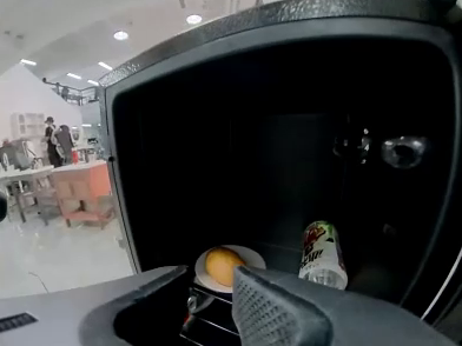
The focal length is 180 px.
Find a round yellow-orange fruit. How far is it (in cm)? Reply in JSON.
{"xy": [222, 261], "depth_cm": 32.8}
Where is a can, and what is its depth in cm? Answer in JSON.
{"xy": [322, 265], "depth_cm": 26.2}
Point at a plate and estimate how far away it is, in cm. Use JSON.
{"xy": [251, 257], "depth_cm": 40.7}
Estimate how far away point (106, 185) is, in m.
2.158
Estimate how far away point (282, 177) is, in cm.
43.2
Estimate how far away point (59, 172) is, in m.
1.846
